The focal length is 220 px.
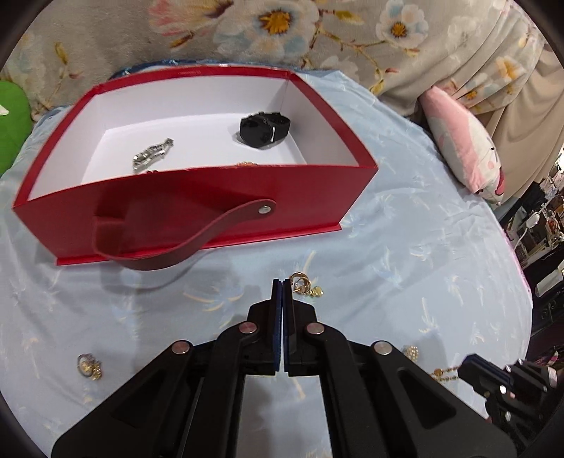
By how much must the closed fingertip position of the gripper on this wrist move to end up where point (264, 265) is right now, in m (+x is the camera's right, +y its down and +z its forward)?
(-0.016, -0.001, 0.064)

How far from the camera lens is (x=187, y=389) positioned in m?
0.05

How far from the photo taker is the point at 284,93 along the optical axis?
0.31 metres

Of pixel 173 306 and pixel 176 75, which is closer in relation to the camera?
pixel 173 306

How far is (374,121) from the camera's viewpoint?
0.43m

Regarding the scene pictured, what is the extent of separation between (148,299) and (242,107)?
31.4cm

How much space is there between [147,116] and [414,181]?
49.0 centimetres

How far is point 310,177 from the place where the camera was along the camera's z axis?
15.5 centimetres

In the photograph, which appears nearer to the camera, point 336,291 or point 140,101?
point 336,291

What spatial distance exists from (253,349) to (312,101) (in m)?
0.28

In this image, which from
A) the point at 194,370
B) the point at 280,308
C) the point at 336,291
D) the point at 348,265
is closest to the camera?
the point at 194,370

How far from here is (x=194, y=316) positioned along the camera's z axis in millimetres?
153

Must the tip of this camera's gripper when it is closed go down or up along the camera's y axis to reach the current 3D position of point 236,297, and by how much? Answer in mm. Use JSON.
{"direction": "down", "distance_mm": 23}

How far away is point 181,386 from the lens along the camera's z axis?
4.9cm

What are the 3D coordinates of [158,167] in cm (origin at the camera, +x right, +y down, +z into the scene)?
(-15.1, -7.5, 22.7)

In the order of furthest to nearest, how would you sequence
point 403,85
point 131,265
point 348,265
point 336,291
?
point 403,85 > point 348,265 > point 336,291 > point 131,265

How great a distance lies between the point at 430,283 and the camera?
0.741 ft

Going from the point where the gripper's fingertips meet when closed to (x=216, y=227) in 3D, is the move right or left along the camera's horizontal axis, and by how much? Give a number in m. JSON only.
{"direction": "left", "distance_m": 0.044}

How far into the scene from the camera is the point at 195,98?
275 mm

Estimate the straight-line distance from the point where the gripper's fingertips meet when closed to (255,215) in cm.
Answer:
6.4

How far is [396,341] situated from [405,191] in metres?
0.25

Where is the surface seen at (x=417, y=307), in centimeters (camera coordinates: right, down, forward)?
(15.6, 9.1, 20.2)

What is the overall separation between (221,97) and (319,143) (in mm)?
179

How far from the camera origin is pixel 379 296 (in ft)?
0.66

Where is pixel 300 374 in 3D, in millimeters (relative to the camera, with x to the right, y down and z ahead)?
(7, 54, 67)

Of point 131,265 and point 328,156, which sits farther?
point 328,156

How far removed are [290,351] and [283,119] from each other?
0.30 metres
